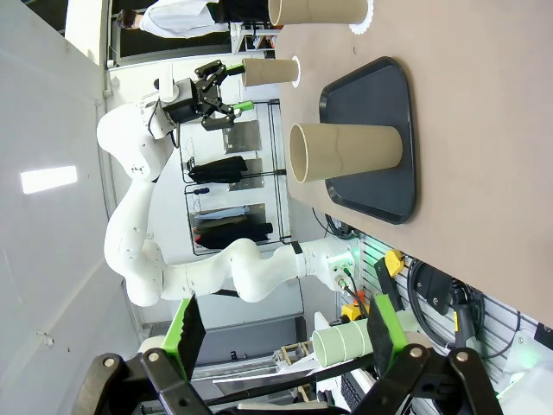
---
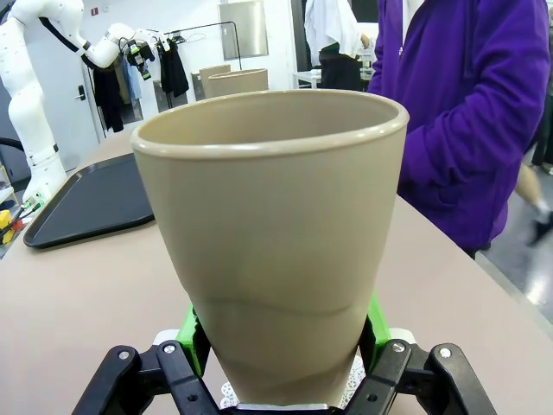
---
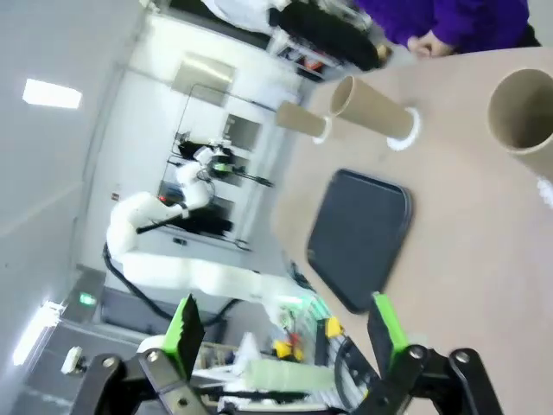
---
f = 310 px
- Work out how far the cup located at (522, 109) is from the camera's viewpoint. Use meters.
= 0.23
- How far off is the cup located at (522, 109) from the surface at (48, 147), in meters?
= 3.31
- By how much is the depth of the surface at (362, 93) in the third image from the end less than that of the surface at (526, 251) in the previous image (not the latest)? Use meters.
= 0.98
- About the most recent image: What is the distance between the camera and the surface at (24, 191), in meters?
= 2.13
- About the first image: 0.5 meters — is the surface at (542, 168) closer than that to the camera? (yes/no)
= Yes
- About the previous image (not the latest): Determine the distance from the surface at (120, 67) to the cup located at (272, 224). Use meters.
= 4.13
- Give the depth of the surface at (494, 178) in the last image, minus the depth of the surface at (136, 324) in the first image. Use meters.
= -3.72
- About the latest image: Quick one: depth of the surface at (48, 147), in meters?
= 2.39
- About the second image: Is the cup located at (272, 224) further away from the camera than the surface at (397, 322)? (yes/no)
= No
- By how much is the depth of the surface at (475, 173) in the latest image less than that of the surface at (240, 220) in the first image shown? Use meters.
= 3.69
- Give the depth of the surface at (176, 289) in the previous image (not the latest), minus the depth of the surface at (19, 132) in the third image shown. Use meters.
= -1.53
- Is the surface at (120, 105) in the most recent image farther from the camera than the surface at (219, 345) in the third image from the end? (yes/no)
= No
